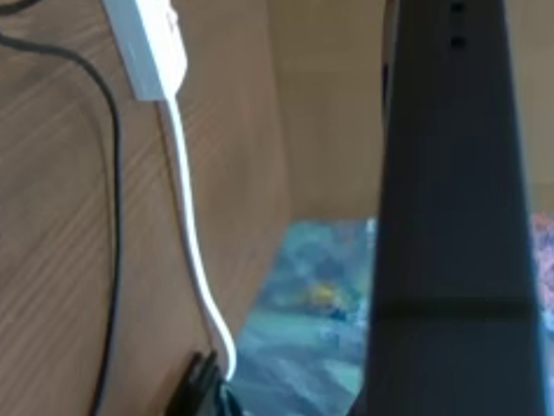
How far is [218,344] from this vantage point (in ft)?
2.47

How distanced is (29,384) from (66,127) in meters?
0.15

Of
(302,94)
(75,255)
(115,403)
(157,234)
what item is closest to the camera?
(75,255)

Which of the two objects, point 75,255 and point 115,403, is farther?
point 115,403

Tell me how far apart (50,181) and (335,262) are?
0.70 meters

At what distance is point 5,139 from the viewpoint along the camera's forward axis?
1.459 feet

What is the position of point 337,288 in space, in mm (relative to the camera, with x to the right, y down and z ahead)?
(96, 121, 1169)

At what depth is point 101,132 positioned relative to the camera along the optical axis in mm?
549

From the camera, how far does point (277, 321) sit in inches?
47.44

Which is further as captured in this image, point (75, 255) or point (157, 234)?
point (157, 234)

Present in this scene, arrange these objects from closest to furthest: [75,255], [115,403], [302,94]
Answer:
1. [75,255]
2. [115,403]
3. [302,94]

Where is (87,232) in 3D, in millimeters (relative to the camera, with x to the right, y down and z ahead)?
(-117, 14, 532)

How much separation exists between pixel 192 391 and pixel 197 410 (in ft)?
0.07

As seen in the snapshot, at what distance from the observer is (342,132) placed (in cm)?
104.3

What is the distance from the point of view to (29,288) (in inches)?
18.29

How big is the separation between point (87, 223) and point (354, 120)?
0.56 metres

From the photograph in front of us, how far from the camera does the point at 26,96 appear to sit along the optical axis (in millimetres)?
463

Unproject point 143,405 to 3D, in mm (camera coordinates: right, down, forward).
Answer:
(-92, 144, 607)

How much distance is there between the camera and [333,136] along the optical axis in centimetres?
104.9

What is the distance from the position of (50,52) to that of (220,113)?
0.32 metres

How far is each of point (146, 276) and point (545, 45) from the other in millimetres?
610

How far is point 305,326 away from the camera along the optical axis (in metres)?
1.20

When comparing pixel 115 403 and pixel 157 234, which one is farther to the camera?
pixel 157 234
